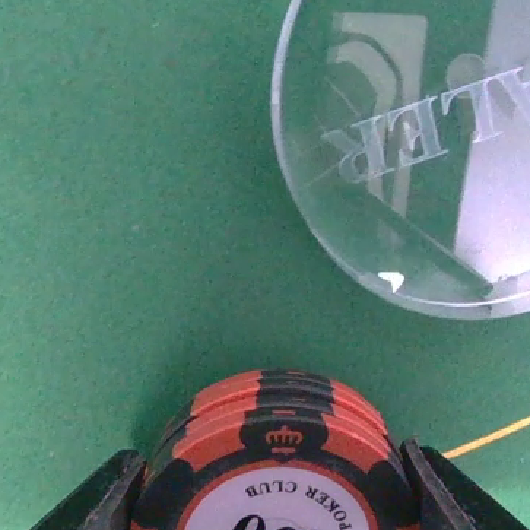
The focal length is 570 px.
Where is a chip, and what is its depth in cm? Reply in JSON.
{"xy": [276, 513], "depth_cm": 7.6}
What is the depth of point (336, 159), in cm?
7.8
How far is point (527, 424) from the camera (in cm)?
10.2
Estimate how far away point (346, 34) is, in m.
0.073
